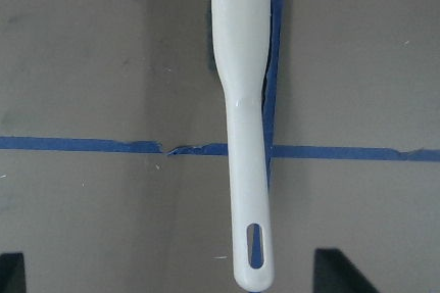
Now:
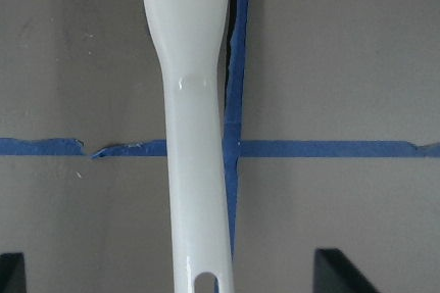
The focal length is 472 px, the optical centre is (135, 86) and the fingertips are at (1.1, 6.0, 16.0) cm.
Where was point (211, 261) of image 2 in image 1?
[258, 217]
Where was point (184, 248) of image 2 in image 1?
[239, 207]
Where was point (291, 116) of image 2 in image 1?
[309, 129]
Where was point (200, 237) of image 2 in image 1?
[250, 201]
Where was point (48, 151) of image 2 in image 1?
[137, 150]
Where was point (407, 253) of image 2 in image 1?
[395, 233]
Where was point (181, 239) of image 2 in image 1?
[237, 202]
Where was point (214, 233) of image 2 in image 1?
[260, 199]
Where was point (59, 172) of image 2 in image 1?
[144, 164]
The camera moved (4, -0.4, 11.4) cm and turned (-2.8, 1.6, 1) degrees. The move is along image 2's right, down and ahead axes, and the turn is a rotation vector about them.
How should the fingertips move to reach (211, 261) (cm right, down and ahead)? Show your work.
Match in image 1: (258, 217)
Lens distortion: small
With the camera's turn undone = (258, 217) rotated by (2.8, -1.6, -1) degrees = (245, 190)
Parallax in y = 190 - 261 = -71 px
Pixels from centre = 190 - 86 = 104 px
Depth = (focal length × move down - pixels from centre × move ahead) / parallax = (472 × (-0.4) - 104 × 11.4) / (-71) = (-188.8 - 1185.6) / (-71) = -1374.4 / (-71) = 19.4 cm
Right of the camera = (x - centre x) × depth / focal length = (211 - 135) × 19.4 / 472 = 3.1 cm
Down from the camera = (y - centre y) × depth / focal length = (261 - 86) × 19.4 / 472 = 7.2 cm
From the fingertips = (right, down, depth) - fingertips = (3.1, 7.2, 19.4) - (1.1, 6.0, 16.0) = (2.0, 1.2, 3.4) cm
Would closing now pinch that exact spot? no
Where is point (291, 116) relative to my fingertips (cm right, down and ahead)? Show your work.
Match in image 1: (309, 129)
Lens distortion: small, but the parallax is too slight for a reliable depth
Depth ≈ 26.6 cm
Right of the camera = (x - centre x) × depth / focal length = (291 - 135) × 26.6 / 472 = 8.8 cm
Down from the camera = (y - centre y) × depth / focal length = (116 - 86) × 26.6 / 472 = 1.7 cm
From the fingertips = (right, down, depth) - fingertips = (8.8, 1.7, 26.6) - (1.1, 6.0, 16.0) = (7.7, -4.3, 10.6) cm
Would closing now pinch that exact spot? no
